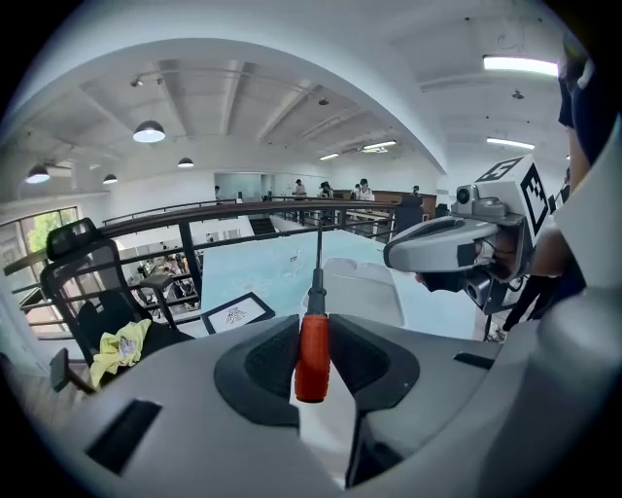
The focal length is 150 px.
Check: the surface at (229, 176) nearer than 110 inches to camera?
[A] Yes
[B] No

[B] No

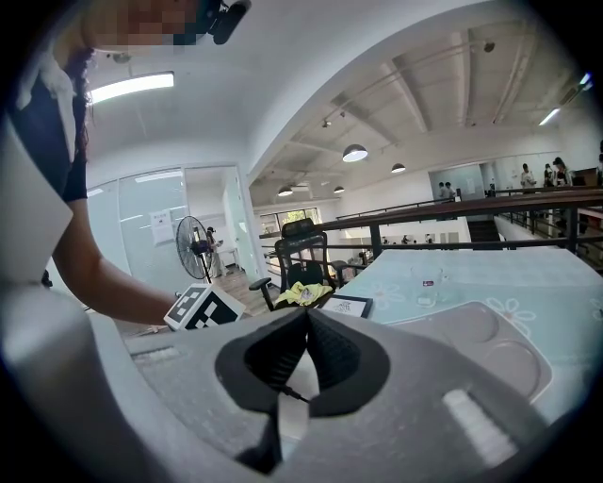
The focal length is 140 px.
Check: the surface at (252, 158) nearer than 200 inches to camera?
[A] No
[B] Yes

[B] Yes

